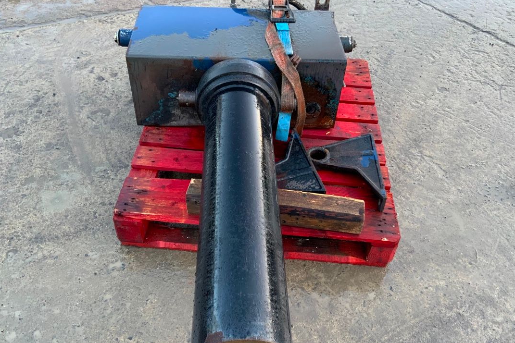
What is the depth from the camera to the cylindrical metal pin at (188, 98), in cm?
183.3
